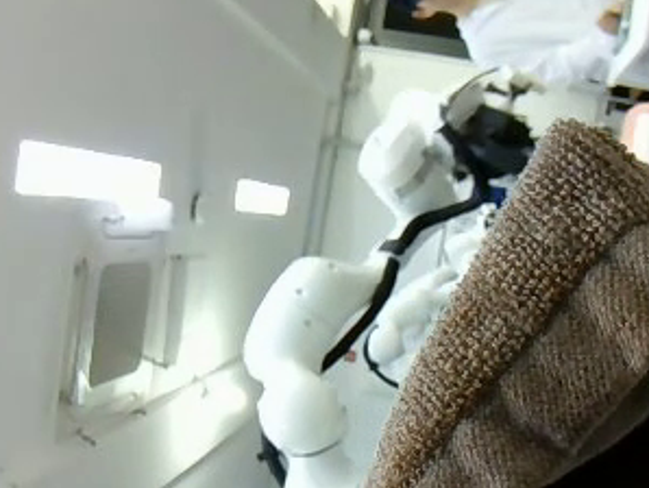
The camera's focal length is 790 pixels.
Q1. Tell me the distance between the camera and the point at (68, 59). (Unit: m)
A1. 2.60

Q2. How far away does the brown cloth at pixel (619, 369) sit from the point where this was shot? (Unit: m)
A2. 0.09

Q3. How far back from the lens is the point at (190, 484)? (Unit: m)
A3. 4.09

Q4. how far away is the brown cloth at pixel (619, 369) from the point at (604, 7)
(Unit: m)
A4. 2.31

Q5. depth check: the point at (53, 371) vs the point at (604, 7), which is farther
A5. point at (53, 371)

Q6. Who's closer to the camera, the point at (131, 11) or the point at (234, 166)?
A6. point at (131, 11)

Q7. How much distance lies between the point at (68, 59) and the point at (190, 484), point to point? (Unit: m)
A7. 2.43

